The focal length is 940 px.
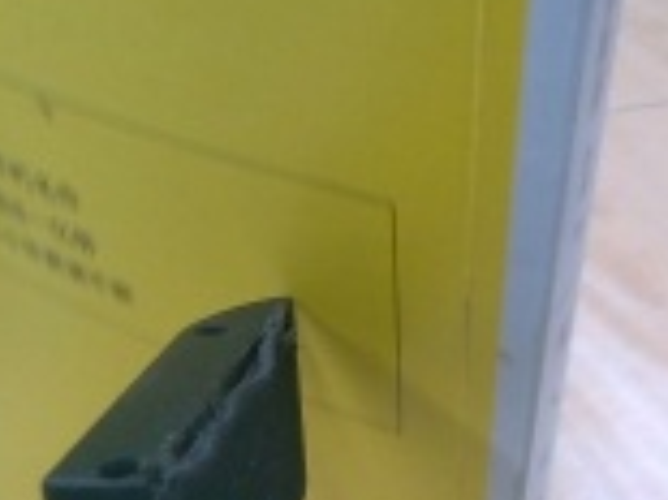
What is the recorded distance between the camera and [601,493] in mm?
234

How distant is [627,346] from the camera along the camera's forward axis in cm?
27.5

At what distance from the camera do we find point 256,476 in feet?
0.275

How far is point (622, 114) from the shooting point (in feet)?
1.247

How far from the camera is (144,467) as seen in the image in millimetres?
69

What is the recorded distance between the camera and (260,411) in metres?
0.084

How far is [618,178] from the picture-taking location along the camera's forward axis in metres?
0.345

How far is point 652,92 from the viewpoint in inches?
15.56

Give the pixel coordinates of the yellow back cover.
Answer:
[148,96]
